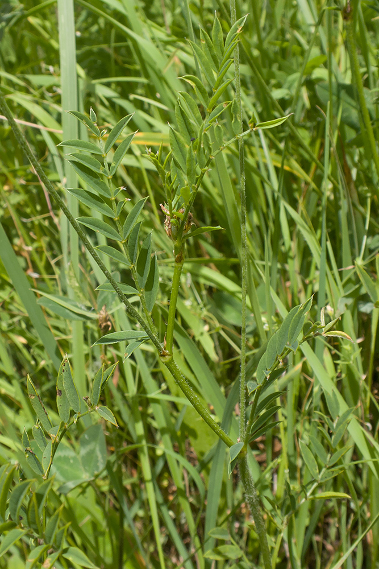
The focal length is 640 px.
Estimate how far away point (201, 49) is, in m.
0.239
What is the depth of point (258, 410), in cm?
26.4
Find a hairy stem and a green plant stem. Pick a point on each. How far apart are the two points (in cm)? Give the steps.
Hairy stem: pixel (173, 304), depth ≈ 23.6 cm
Green plant stem: pixel (126, 249), depth ≈ 24.9 cm
Gap in the image plane ≈ 2.8 cm
Depth gap = 24.9 - 23.6 = 1.3 cm
Straight-line distance = √(gap in the image plane² + depth gap²) = √(2.8² + 1.3²) = 3.1 cm
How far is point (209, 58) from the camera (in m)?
0.238
